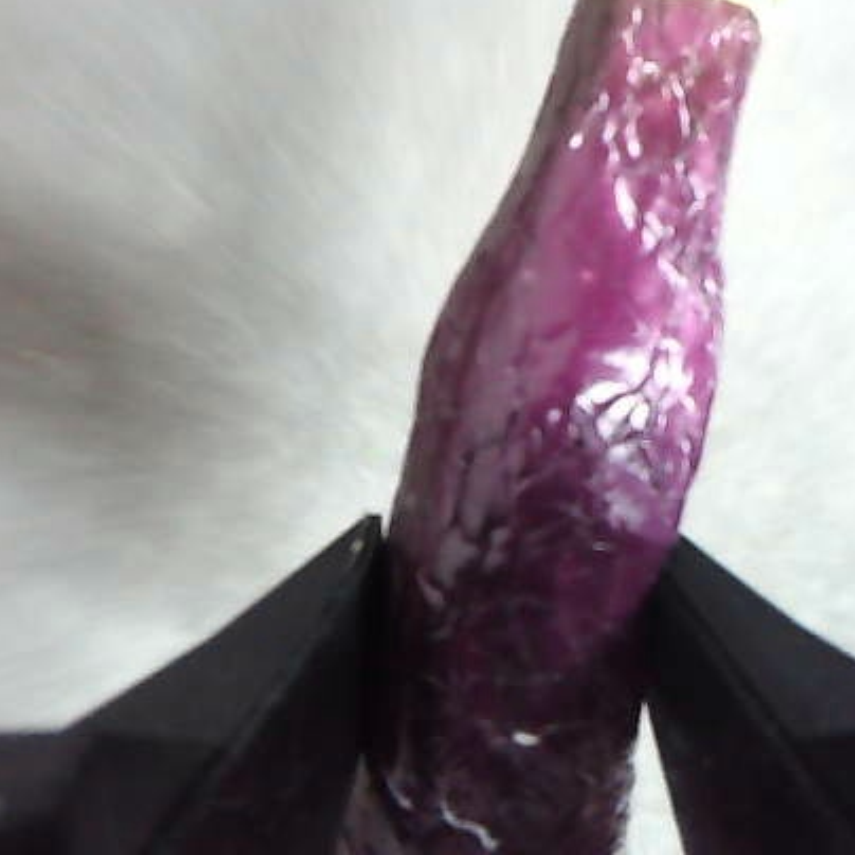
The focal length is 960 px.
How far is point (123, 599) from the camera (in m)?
0.24
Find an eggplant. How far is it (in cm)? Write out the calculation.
Location: (585, 350)
Opposite edges: (437, 320), (715, 377)
Size in the image = sqrt((715 - 437)^2 + (377 - 320)^2) = 284 px
Actual size: about 3.1 cm
Distance = focal length * actual size / size in the image = 960 * 3.1 / 284 = 10.5 cm
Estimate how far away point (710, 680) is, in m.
0.09
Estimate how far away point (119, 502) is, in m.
0.24
